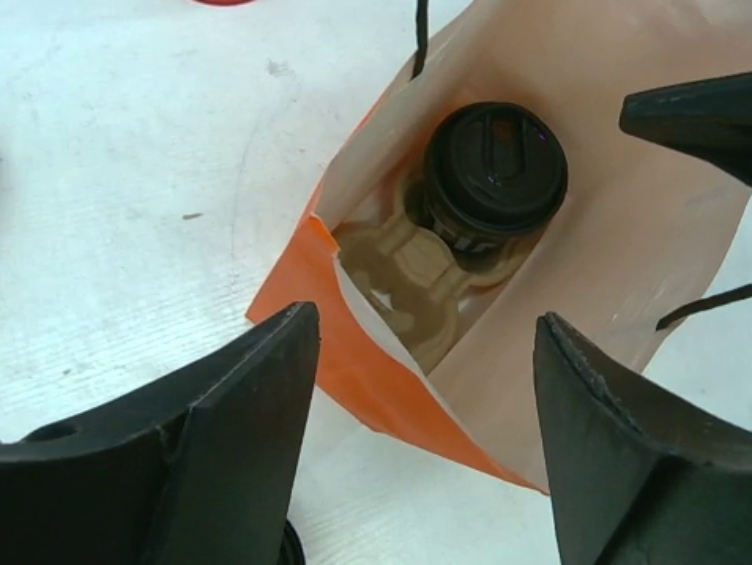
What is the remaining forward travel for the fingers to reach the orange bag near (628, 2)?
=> Still 19.2 cm.
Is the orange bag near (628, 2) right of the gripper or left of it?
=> Right, that's it.
